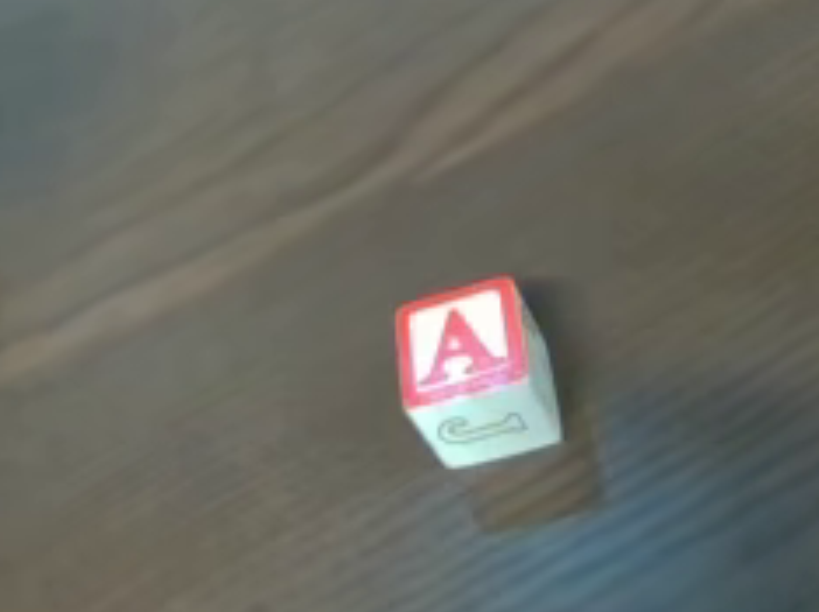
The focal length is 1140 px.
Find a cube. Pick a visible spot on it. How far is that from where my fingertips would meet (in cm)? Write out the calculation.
Where the fingertips would meet: pixel (487, 585), depth ≈ 9.5 cm
Cube: pixel (474, 351), depth ≈ 25.9 cm
Ahead = object depth - fingertip depth = 25.9 - 9.5 = 16.4 cm
Right of the fingertips ≈ -0.3 cm
Down from the fingertips ≈ 0.7 cm
Distance = sqrt(ahead^2 + right^2 + down^2) = sqrt(16.4^2 + (-0.3)^2 + 0.7^2) = 16.4 cm
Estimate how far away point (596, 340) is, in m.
0.286
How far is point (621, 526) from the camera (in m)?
0.252
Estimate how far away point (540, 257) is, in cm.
31.0
